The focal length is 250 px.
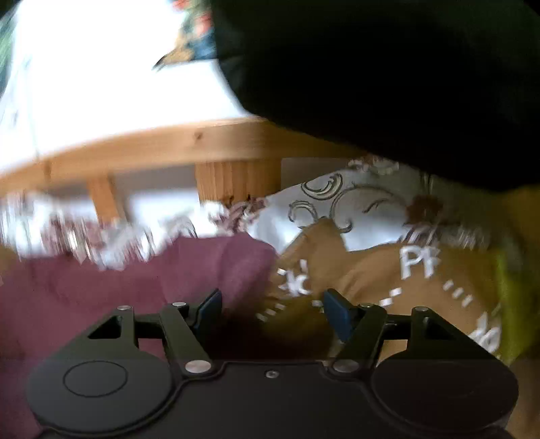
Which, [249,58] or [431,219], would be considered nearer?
[249,58]

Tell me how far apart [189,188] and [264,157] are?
0.446ft

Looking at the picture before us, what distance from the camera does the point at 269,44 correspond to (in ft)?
0.247

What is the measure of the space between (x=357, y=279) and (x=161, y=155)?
11.33 inches

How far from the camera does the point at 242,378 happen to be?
2.03 inches

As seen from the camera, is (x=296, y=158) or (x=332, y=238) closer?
(x=332, y=238)

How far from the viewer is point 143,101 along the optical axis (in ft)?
1.041

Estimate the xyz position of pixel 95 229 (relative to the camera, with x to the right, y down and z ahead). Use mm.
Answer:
(-278, -5, 322)

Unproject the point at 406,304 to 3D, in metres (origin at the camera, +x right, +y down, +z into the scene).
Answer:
(0.082, 0.044, 0.134)

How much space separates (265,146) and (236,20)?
0.237 m

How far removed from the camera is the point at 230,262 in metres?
0.214

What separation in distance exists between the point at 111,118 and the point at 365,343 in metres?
0.450

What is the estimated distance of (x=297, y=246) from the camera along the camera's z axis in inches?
8.36

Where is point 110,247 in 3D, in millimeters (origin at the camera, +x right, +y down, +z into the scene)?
(-237, 22, 311)

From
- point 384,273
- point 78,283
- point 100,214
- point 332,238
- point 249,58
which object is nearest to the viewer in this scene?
point 249,58

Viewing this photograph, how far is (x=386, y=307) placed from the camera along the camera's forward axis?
5.44 inches

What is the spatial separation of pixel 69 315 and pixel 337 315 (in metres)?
0.267

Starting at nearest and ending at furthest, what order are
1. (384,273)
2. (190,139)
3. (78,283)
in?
1. (384,273)
2. (78,283)
3. (190,139)

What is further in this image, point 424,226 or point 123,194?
point 123,194

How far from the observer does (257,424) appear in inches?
1.47

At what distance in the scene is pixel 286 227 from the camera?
25.1 centimetres

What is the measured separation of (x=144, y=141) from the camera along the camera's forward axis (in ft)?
0.953

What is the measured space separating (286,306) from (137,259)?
0.218 metres
